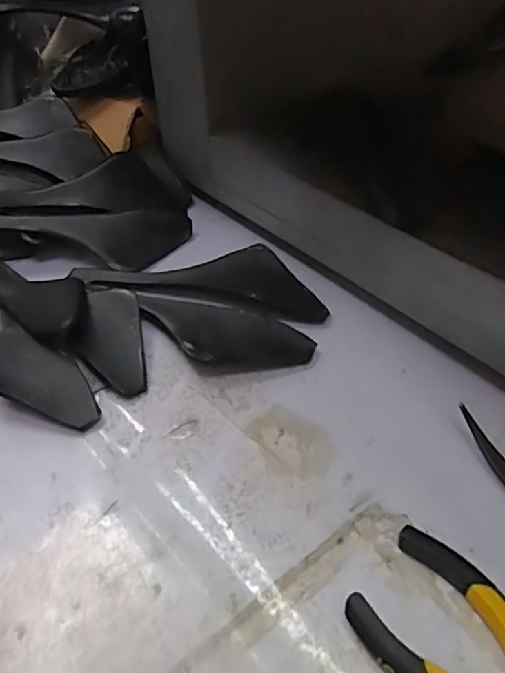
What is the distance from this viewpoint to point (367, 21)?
0.58m

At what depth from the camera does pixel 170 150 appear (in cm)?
59.7

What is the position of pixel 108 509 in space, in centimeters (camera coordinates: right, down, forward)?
(-8.8, 10.4, 33.8)

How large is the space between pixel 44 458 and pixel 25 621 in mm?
102

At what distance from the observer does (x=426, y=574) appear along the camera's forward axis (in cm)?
31.5

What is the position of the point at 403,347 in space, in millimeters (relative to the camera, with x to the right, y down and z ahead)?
(115, 7, 436)

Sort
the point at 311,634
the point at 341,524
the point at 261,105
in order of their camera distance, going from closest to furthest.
the point at 311,634
the point at 341,524
the point at 261,105

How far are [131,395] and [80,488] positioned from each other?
77 mm

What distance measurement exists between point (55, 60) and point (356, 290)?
1.650 ft

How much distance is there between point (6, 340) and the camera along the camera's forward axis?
1.365 ft

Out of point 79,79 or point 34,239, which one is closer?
point 34,239

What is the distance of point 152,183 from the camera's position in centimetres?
53.9

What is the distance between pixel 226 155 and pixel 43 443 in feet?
1.02

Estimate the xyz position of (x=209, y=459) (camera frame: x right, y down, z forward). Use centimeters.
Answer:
(-2.9, 7.9, 36.6)

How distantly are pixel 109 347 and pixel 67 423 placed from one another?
2.66 inches

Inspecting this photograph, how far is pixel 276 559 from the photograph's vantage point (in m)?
0.32

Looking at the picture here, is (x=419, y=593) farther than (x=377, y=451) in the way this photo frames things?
No

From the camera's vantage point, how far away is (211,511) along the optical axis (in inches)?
13.25

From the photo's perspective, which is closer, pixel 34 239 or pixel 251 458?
pixel 251 458

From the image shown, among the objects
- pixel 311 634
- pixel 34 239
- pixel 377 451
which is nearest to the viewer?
pixel 311 634

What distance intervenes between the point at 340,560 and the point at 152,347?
209mm

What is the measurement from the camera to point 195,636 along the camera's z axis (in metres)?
0.29

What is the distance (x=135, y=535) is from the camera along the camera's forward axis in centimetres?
32.6
